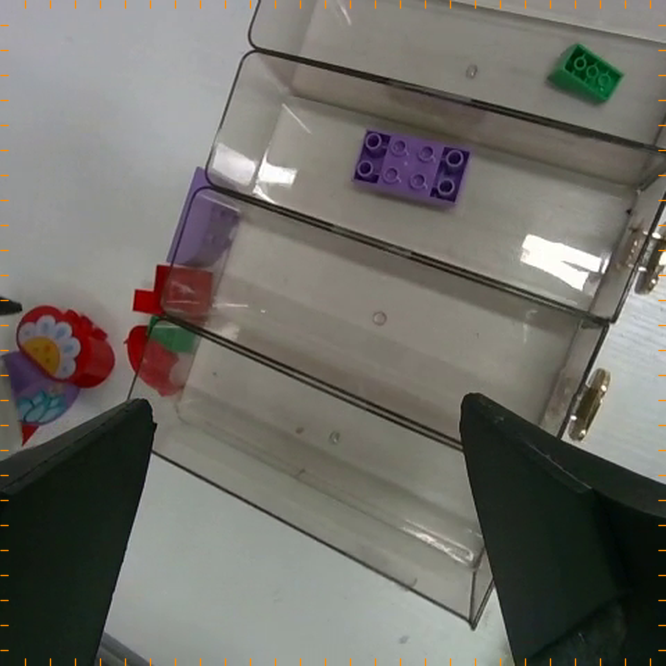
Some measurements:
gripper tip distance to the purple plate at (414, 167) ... 8.3 inches
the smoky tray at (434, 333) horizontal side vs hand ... right
